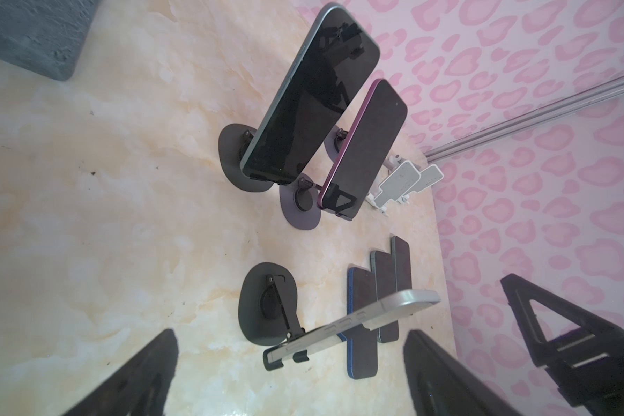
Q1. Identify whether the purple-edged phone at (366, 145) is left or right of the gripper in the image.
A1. Right

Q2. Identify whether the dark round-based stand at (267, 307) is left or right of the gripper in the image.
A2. Left

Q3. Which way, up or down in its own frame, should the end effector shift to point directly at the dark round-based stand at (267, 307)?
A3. Down

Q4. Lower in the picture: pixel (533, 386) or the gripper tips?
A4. Pixel (533, 386)

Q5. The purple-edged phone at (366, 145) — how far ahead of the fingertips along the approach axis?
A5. 0.211 meters

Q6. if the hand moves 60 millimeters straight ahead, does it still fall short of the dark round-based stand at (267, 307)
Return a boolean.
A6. True

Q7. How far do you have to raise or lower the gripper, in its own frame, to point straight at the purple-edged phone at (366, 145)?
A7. Up 0.029 meters

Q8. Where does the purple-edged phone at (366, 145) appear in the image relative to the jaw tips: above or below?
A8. Above

